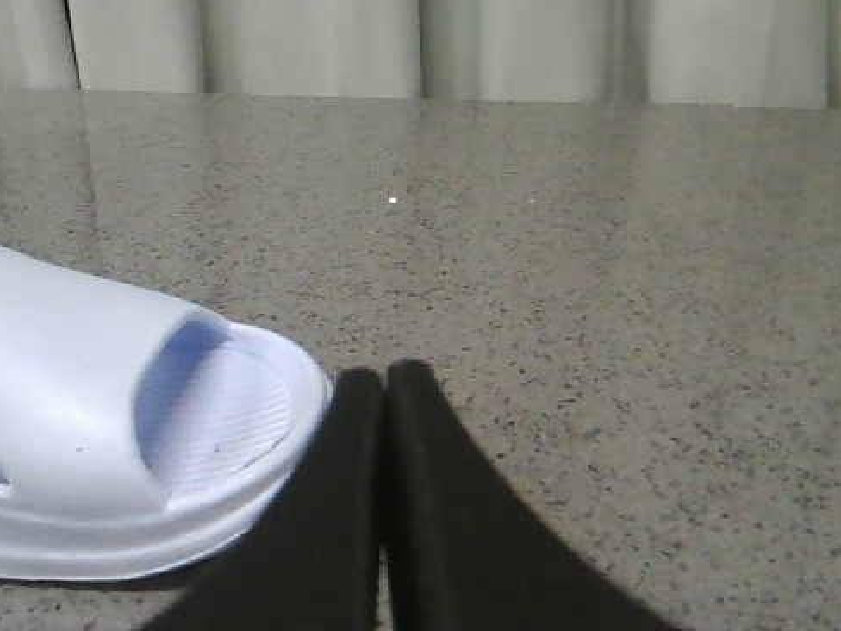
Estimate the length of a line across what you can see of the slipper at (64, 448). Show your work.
True size ≈ 9.1 cm
Edges: (46, 578), (89, 274)
Apparent size = √((89 - 46)² + (578 - 274)²) = 307 px
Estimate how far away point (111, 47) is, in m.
0.66
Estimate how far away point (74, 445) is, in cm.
20.9
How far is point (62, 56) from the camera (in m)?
0.67
